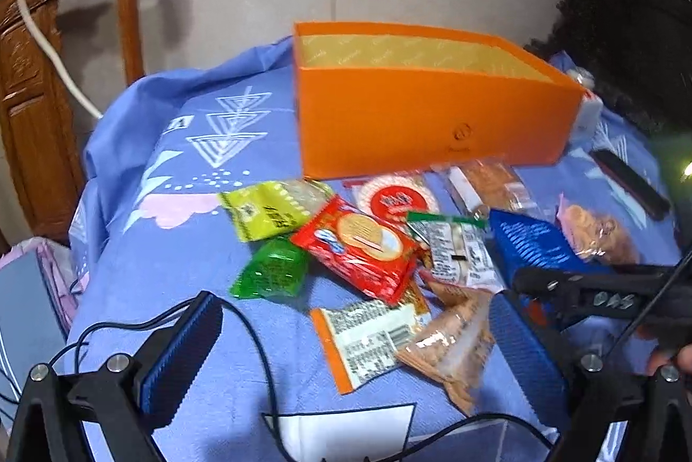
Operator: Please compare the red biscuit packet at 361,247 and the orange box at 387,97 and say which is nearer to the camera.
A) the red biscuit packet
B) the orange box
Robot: A
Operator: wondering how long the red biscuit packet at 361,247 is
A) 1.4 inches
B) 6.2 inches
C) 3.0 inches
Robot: C
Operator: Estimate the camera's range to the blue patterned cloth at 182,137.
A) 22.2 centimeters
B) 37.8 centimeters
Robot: B
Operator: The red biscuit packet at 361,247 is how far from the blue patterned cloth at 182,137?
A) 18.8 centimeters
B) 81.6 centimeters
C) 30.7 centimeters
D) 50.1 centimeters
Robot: C
